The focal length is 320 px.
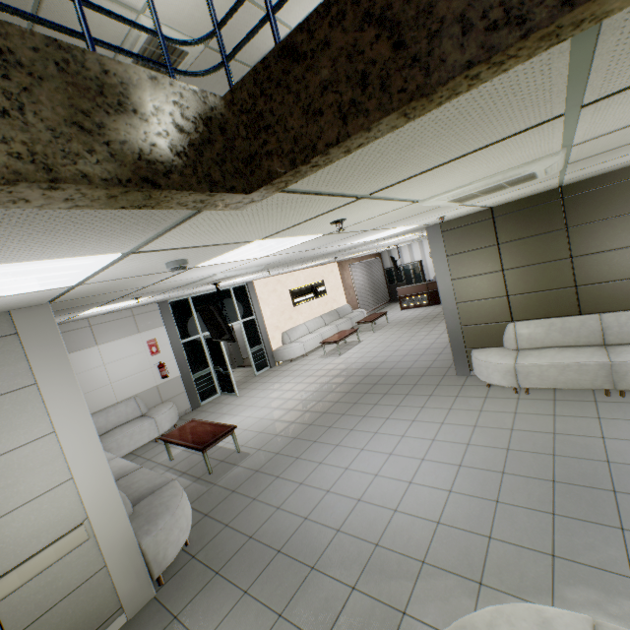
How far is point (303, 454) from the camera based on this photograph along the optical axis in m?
5.42

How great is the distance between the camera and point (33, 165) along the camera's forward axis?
593 mm

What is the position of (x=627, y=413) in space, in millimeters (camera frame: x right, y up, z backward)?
(4290, -1358, -4324)

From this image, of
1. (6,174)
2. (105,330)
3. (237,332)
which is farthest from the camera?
(237,332)

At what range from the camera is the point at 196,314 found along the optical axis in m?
9.79

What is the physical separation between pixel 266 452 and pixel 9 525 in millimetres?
3642

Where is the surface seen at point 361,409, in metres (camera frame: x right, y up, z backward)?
(0.97, -1.95, -6.54)

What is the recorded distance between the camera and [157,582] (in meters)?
3.53

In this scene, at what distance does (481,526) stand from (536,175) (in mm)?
3381

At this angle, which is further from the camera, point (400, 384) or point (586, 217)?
point (400, 384)

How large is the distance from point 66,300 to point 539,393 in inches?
272

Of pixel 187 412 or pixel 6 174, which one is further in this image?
pixel 187 412

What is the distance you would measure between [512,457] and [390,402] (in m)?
2.63

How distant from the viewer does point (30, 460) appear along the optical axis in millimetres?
2826

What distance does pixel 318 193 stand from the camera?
5.28ft

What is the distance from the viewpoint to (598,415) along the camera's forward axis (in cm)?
443

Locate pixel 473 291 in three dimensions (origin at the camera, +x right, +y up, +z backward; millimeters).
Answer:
(3188, 464, -6316)

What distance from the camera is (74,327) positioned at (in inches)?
289

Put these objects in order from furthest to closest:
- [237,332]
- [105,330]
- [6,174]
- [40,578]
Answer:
1. [237,332]
2. [105,330]
3. [40,578]
4. [6,174]

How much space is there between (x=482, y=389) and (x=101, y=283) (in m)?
6.28

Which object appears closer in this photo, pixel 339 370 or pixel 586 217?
pixel 586 217

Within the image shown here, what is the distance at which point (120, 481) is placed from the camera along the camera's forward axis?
15.7 feet

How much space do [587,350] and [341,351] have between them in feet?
23.9
